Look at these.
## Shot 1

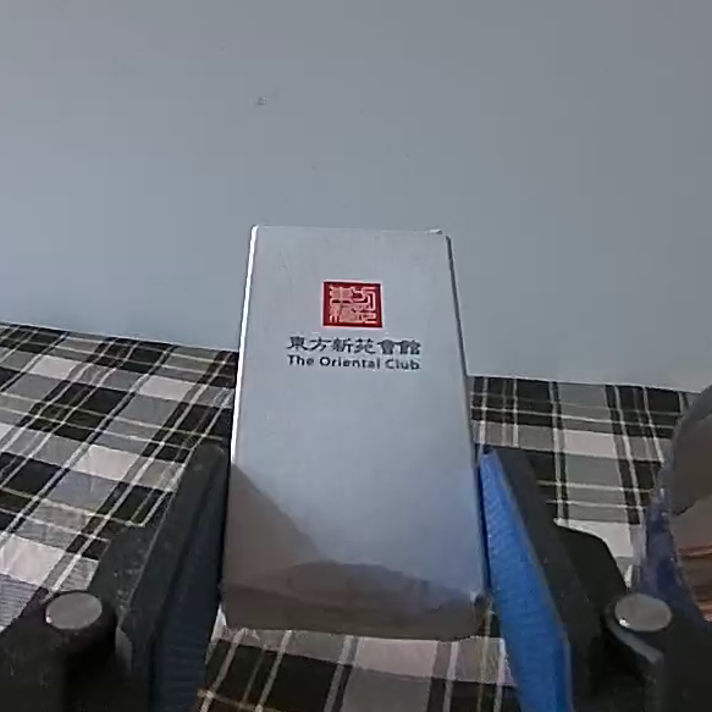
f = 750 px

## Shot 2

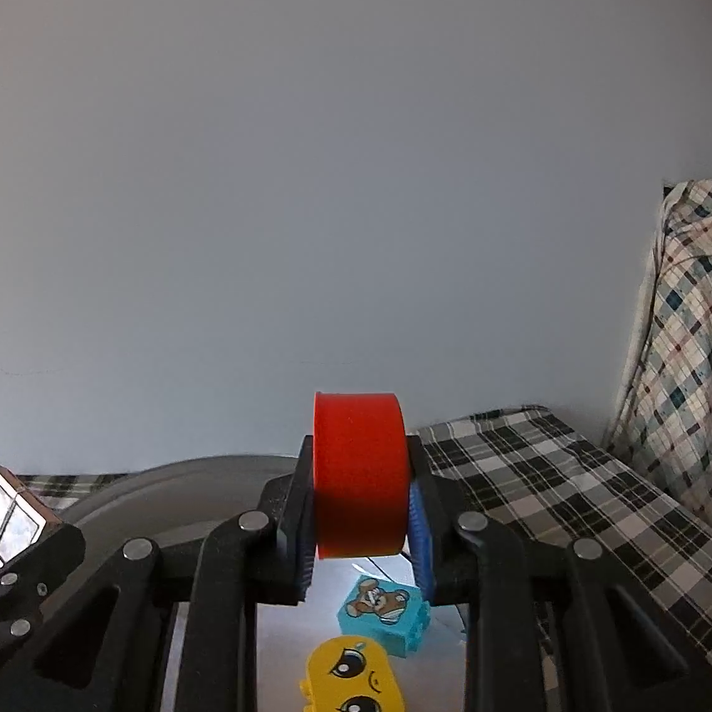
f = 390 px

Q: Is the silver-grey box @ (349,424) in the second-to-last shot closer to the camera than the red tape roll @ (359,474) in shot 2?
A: no
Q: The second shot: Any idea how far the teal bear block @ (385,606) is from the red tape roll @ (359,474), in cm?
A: 12cm
